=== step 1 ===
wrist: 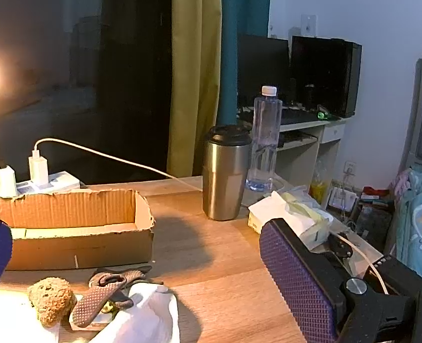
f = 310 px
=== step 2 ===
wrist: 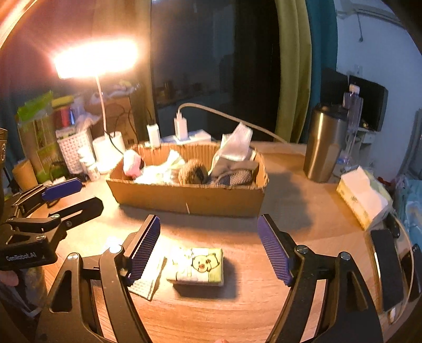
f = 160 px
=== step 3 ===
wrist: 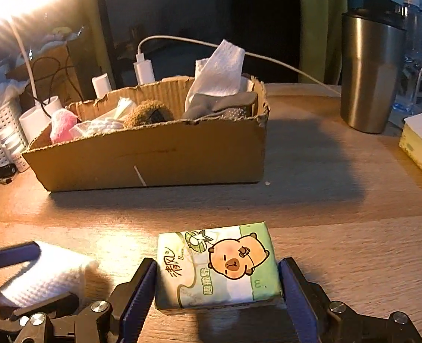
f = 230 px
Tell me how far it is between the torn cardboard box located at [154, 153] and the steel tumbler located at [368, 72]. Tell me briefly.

Approximately 25.7 centimeters.

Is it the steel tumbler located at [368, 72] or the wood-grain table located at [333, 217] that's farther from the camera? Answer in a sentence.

I think the steel tumbler.

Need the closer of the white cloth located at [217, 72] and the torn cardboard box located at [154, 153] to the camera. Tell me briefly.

Should be the torn cardboard box.

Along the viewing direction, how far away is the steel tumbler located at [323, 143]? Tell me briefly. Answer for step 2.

Around 25.8 centimeters.

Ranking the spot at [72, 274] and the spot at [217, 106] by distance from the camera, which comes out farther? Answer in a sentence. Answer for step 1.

It would be the spot at [217, 106].

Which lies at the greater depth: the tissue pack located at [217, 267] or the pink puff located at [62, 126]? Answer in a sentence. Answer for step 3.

The pink puff sits farther back.

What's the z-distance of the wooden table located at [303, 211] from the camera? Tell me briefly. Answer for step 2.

Maybe 24.6 centimeters.

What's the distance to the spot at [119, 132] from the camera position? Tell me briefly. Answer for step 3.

About 16.8 centimeters.

